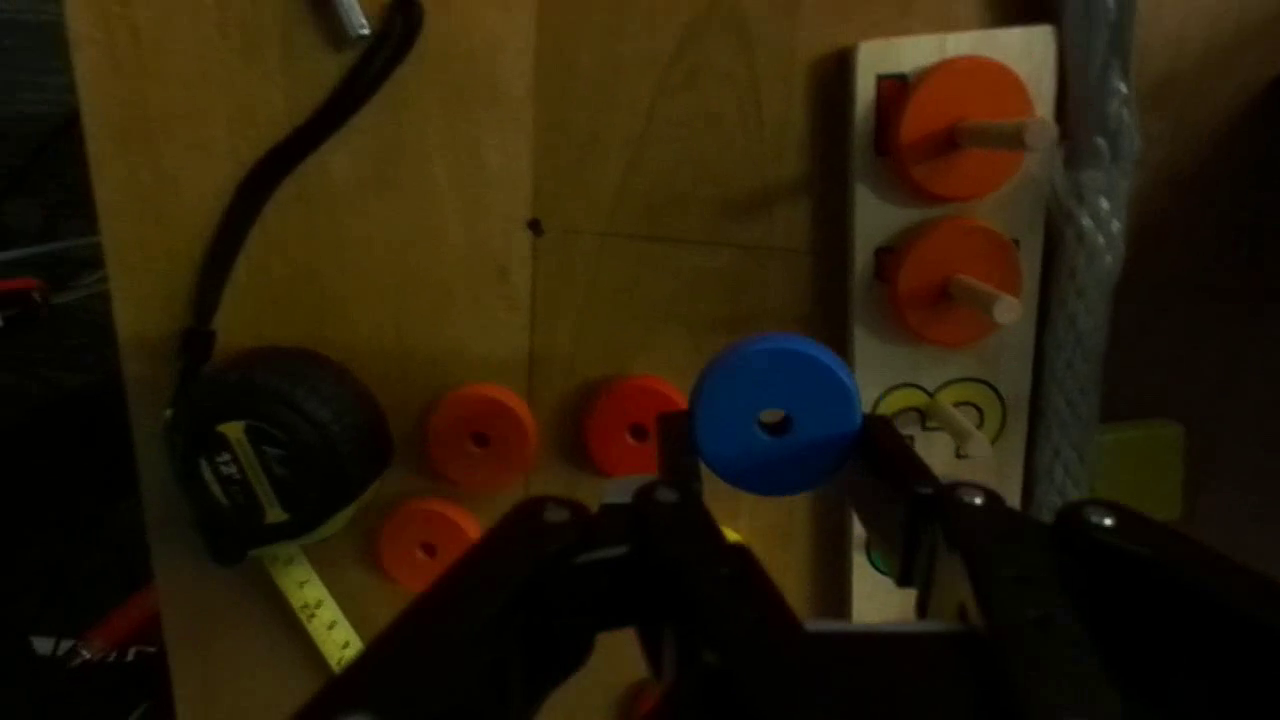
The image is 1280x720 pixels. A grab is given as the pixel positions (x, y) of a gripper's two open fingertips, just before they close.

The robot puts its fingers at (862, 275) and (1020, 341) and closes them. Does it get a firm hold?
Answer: Yes

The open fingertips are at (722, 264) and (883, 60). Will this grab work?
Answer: No

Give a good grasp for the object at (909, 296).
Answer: [[862, 275], [1035, 283]]

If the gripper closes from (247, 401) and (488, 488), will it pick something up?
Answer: No

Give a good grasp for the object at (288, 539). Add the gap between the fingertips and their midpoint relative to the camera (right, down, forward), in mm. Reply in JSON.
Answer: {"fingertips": [[250, 323], [344, 532]], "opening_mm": 79, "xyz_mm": [-117, 23, 250]}

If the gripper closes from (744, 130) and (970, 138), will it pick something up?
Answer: No

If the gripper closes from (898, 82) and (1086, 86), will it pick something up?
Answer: Yes

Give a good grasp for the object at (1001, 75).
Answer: [[949, 240], [1010, 15]]

